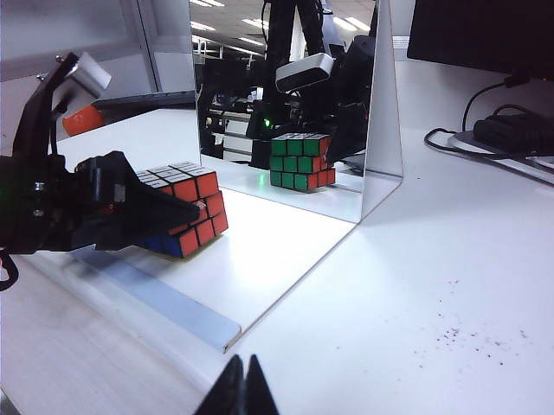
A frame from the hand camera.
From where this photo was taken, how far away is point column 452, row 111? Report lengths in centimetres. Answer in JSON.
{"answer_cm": 57.7}
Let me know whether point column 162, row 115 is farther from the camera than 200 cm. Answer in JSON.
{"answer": false}
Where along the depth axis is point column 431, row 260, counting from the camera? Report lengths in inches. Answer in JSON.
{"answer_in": 11.4}
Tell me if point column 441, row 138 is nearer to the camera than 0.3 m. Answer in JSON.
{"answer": false}
